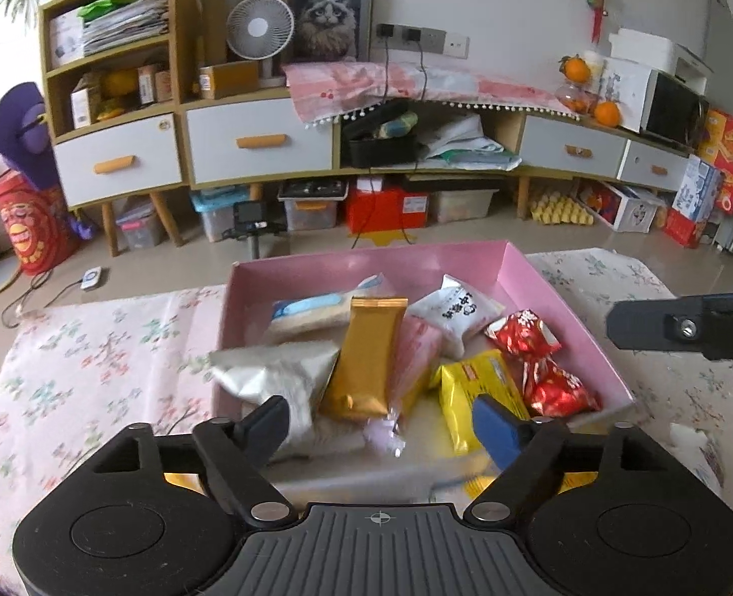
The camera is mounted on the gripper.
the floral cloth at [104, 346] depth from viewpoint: 11 in
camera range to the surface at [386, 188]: 40 in
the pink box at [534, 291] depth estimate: 12 in
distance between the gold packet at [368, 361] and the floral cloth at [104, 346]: 9 in
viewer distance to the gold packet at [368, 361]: 9 in
